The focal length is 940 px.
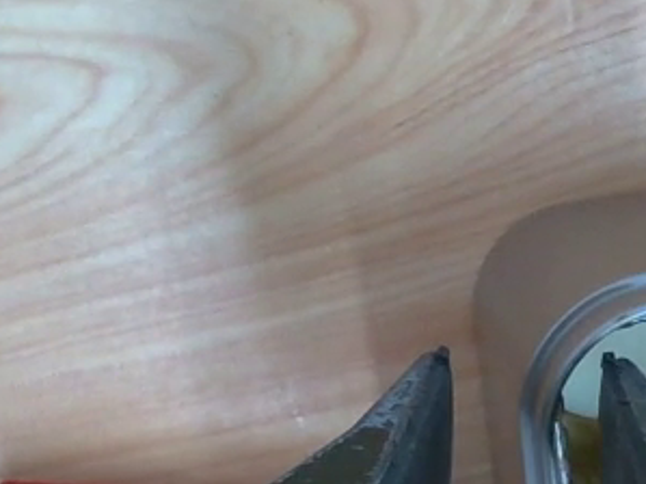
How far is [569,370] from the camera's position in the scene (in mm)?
136

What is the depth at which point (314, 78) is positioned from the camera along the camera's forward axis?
7.26 inches

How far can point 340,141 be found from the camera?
0.615 ft

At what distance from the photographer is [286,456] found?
0.676 ft

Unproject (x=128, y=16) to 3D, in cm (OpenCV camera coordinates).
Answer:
(-3.4, -4.1, 18.2)

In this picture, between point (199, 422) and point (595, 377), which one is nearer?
point (595, 377)

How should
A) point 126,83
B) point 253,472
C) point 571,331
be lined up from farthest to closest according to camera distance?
point 253,472 → point 126,83 → point 571,331

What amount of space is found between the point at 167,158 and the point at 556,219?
0.076 metres

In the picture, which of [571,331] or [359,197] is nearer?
[571,331]

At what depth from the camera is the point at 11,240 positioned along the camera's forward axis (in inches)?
7.63

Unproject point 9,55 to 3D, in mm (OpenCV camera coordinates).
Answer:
(-54, -33, 184)

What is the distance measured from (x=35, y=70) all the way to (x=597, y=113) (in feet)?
0.348

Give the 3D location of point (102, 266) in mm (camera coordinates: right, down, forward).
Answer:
(-41, 5, 195)

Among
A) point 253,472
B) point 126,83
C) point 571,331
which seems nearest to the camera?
point 571,331

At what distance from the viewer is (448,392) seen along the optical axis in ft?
0.410

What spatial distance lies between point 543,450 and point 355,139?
77 millimetres

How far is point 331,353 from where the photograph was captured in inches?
7.85

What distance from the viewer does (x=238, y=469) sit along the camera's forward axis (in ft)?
0.678

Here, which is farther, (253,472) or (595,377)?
(253,472)

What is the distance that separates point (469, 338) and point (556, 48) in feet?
0.207

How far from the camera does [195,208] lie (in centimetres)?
19.2

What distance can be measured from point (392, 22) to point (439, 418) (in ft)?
0.300
